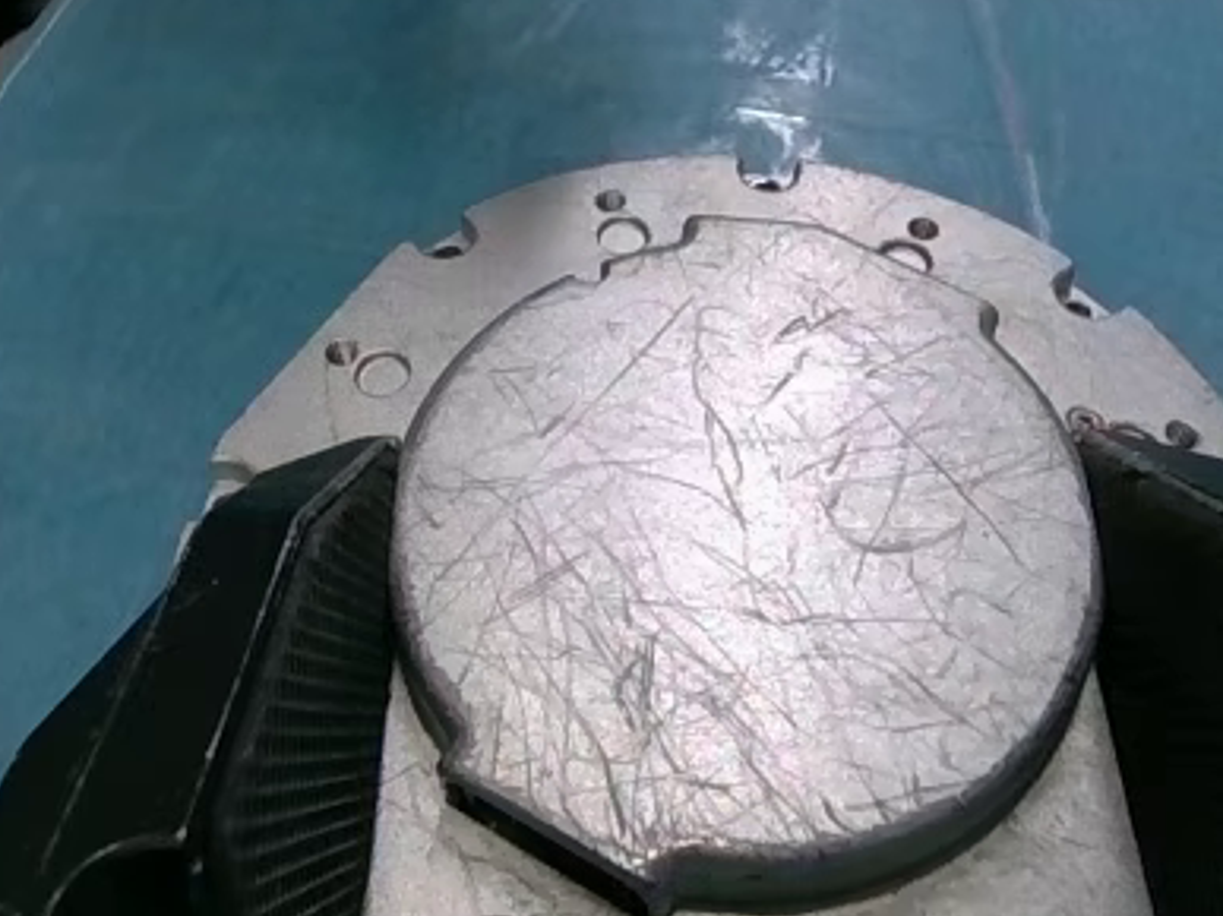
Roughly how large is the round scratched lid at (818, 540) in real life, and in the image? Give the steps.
Real size ≈ 5.1 cm
Endpoints: (415, 699), (1068, 443)
Apparent size = √((1068 − 415)² + (699 − 443)²) = 701 px
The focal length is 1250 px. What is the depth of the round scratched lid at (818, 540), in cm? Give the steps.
Depth = focal length × real size / apparent size = 1250 × 5.1 / 701 = 9.1 cm
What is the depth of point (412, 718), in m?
0.088
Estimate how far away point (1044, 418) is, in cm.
9.5
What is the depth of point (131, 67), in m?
0.202
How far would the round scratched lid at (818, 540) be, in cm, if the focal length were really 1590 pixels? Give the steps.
Depth = focal length × real size / apparent size = 1590 × 5.1 / 701 = 11.6 cm
